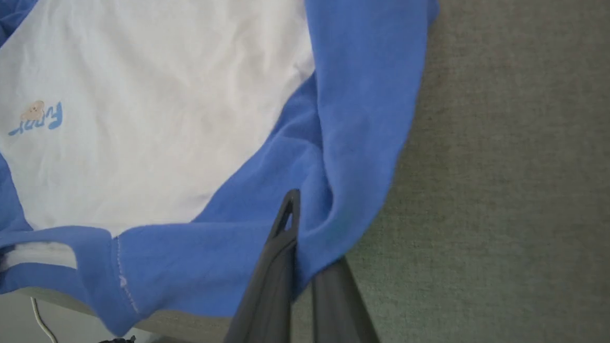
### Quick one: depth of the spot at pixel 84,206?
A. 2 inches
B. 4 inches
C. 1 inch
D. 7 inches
D

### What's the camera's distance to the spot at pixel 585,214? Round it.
4 inches

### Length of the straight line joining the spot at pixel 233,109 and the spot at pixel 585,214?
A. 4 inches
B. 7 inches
B

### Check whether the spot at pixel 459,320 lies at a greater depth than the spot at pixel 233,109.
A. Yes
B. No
B

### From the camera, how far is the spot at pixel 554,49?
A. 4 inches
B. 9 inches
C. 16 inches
A

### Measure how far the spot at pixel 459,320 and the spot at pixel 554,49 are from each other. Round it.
5 inches

